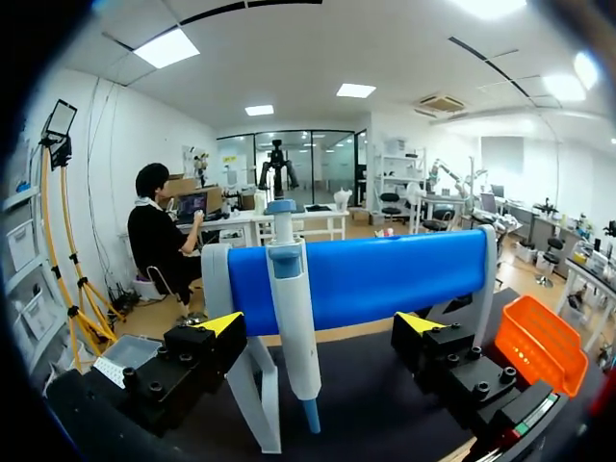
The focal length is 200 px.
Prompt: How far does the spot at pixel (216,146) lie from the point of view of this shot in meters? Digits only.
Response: 4.80

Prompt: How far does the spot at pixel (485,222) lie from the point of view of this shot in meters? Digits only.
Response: 1.35

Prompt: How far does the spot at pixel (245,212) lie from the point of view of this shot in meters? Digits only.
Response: 1.78

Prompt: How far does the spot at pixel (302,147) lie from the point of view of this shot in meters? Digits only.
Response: 5.31

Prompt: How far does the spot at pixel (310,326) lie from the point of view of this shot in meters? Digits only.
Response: 0.12

